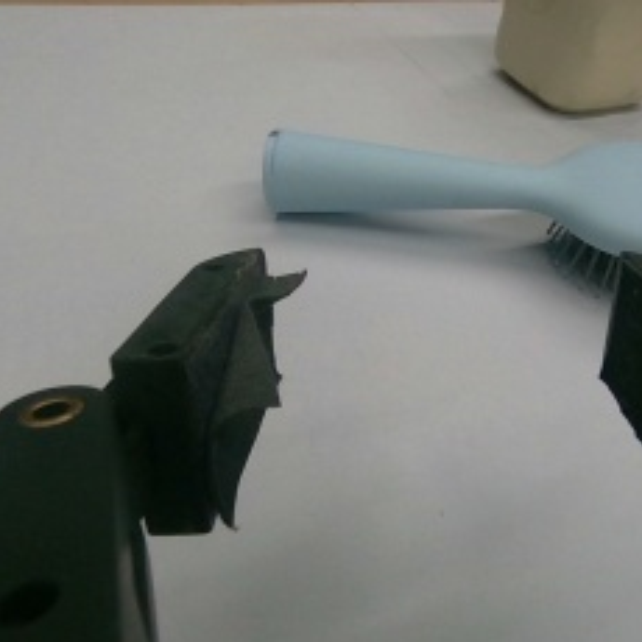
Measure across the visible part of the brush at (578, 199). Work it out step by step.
Actual size ≈ 4.9 cm
Edge pixels: (567, 273), (586, 146)
Size in pixels = sqrt((586 - 567)^2 + (273 - 146)^2) = 128 px
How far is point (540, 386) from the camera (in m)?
0.191
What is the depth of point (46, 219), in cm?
22.1
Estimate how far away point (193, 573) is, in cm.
13.7
